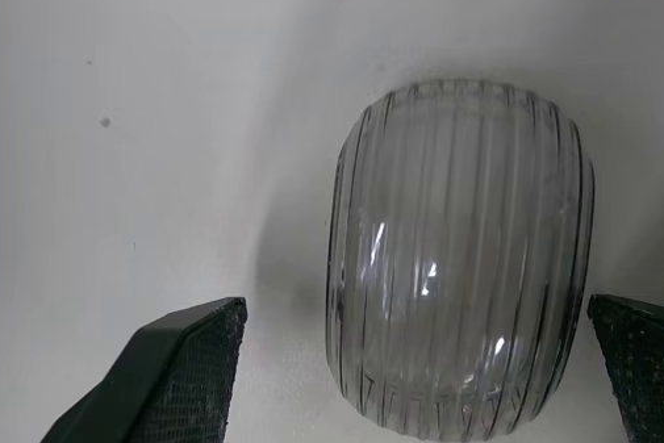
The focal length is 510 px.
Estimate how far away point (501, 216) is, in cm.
7.8
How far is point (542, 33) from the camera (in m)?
0.086
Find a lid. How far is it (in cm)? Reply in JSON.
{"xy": [456, 225], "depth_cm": 7.8}
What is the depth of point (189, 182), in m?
0.106
